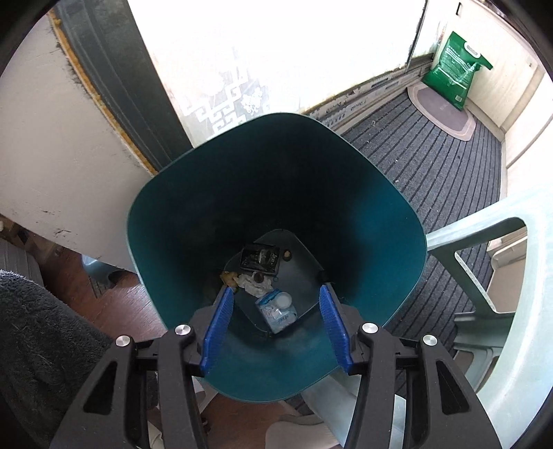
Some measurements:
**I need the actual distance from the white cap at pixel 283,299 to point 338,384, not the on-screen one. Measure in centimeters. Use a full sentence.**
The actual distance between the white cap at pixel 283,299 and point 338,384 is close to 22.6 centimeters.

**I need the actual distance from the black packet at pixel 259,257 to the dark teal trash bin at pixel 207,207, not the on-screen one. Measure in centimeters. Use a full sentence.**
The actual distance between the black packet at pixel 259,257 and the dark teal trash bin at pixel 207,207 is close to 17.1 centimeters.

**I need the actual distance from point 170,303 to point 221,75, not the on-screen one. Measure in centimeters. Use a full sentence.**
The actual distance between point 170,303 and point 221,75 is close to 26.4 centimeters.

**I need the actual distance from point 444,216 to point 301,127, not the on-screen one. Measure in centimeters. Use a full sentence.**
The actual distance between point 444,216 and point 301,127 is close to 51.0 centimeters.

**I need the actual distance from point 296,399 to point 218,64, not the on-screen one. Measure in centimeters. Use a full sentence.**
The actual distance between point 296,399 and point 218,64 is close to 57.0 centimeters.

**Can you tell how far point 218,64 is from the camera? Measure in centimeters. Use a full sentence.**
Point 218,64 lies at roughly 19.0 centimeters from the camera.

